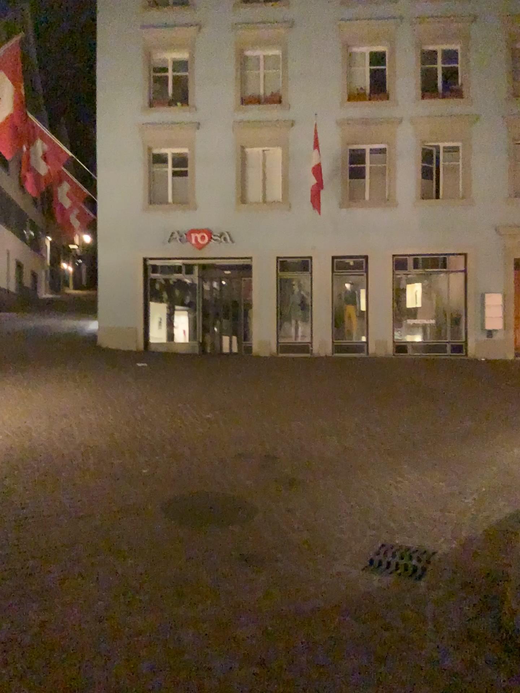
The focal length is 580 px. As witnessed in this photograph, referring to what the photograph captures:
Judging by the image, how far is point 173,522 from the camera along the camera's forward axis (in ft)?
13.0

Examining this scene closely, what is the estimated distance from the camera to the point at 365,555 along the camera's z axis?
3598mm

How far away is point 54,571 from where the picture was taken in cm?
320

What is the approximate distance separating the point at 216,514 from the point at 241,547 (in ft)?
1.82

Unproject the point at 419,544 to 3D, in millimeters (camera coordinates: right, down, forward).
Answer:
(1056, 1347, 3781)

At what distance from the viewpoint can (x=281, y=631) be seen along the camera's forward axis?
2707mm

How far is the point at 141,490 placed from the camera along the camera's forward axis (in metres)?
4.59

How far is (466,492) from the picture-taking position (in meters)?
4.59

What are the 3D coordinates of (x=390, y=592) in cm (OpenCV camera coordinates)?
(71, 137, 311)

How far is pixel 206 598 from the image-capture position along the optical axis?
2979 millimetres

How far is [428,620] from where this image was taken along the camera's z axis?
2.83 metres

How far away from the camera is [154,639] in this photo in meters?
2.61

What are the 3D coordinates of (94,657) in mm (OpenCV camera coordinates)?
(-702, 1366, 2467)

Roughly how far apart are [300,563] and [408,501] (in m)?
1.42
